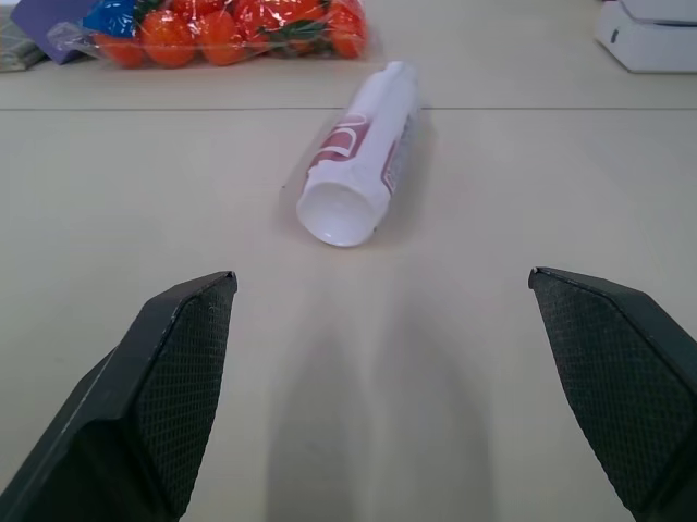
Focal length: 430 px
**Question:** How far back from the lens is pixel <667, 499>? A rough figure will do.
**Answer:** About 0.06 meters.

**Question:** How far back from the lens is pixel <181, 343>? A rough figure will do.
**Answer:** About 0.07 meters.

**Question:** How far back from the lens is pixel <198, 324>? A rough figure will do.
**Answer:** About 0.08 meters.

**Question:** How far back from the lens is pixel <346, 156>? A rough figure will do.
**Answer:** About 0.17 meters.

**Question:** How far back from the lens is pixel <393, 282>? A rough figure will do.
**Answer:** About 0.16 meters.

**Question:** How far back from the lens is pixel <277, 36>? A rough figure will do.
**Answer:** About 0.35 meters.

